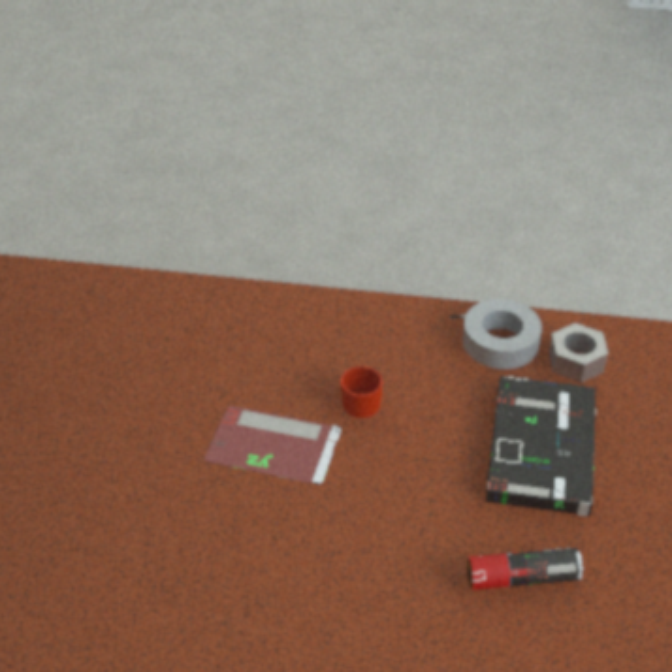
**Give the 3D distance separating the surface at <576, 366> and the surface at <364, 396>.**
16.4 centimeters

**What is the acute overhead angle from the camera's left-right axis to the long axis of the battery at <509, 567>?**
5 degrees

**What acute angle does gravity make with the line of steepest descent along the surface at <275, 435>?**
90 degrees

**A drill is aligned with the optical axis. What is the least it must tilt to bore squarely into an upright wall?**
44 degrees

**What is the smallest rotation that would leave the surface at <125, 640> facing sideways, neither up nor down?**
90 degrees

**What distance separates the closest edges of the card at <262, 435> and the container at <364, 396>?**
1.5 centimeters

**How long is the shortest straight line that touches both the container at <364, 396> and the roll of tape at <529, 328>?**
8.3 centimeters

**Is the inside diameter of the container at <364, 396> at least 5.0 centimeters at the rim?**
no

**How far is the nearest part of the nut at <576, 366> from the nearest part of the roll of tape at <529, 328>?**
0.9 centimeters

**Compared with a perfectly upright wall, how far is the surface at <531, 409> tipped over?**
90 degrees

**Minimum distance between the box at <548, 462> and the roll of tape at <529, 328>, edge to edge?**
2.1 centimeters

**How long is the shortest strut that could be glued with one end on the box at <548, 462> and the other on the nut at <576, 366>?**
1.6 centimeters

